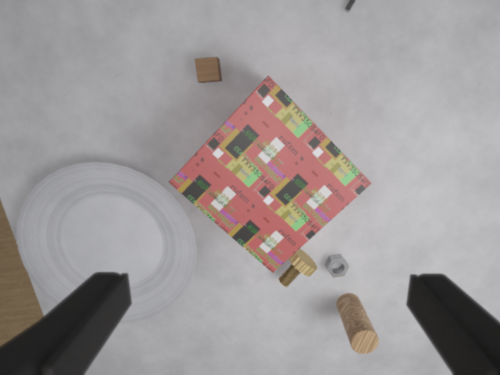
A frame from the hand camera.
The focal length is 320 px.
Query: is the block seen at (208, 69) behind the plate seen at (107, 235) depth-wise
Return a boolean.
Result: False
Query: is the box seen at (269, 176) behind the cylinder seen at (357, 323) depth-wise
Return a boolean.
Result: False
Query: is pixel (446, 18) behind pixel (235, 121) depth-wise
Return a boolean.
Result: True
Query: is pixel (285, 212) behind the bolt seen at (297, 266) depth-wise
Return a boolean.
Result: False
Query: is pixel (320, 157) behind pixel (337, 105) depth-wise
Return a boolean.
Result: False
Query: is pixel (58, 106) behind pixel (211, 314) depth-wise
Return a boolean.
Result: False
Query: Please report the distance between the lens and the nut seen at (339, 270). Reply in plain English.
Result: Around 418 millimeters.
